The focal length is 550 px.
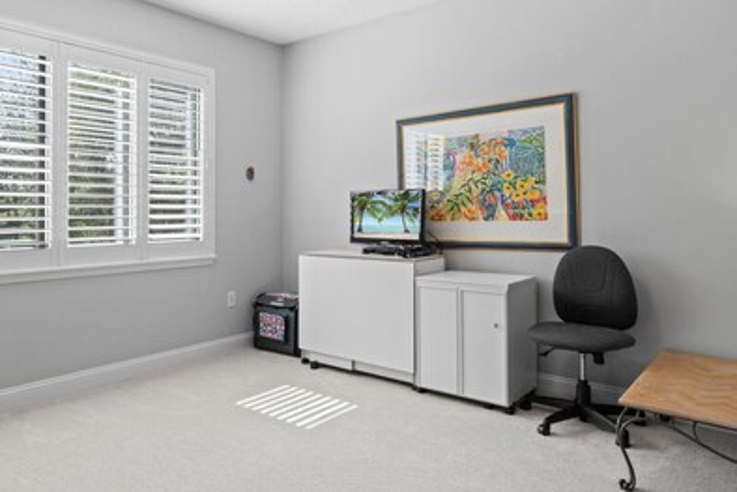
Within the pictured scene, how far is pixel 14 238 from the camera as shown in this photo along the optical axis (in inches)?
120

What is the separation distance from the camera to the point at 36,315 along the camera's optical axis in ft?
10.5

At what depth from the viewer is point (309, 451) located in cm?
269

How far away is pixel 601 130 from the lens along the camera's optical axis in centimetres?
338

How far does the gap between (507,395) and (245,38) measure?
11.3 ft

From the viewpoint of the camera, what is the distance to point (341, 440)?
2.84 metres

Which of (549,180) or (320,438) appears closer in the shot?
(320,438)

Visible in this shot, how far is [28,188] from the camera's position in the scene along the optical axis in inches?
122

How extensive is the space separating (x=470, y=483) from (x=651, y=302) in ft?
5.20

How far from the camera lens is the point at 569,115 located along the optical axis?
3.45m

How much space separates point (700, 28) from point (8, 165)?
12.9ft

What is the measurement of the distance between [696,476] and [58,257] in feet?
11.6

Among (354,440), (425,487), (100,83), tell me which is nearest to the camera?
(425,487)

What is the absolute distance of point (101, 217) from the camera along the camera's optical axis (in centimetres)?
351

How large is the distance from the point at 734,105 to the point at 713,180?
0.39 meters

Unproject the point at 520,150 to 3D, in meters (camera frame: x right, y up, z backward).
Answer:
(0.97, 0.62, -3.64)

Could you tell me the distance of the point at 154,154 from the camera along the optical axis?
3824 millimetres

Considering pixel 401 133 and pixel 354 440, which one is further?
pixel 401 133

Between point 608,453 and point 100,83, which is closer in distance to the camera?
point 608,453

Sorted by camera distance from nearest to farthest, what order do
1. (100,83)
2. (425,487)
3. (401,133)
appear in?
(425,487) → (100,83) → (401,133)

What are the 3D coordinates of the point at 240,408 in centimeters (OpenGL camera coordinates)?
(-76, -95, -321)

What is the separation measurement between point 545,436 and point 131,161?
3.07 meters

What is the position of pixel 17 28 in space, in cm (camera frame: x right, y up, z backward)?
(-209, 129, -300)
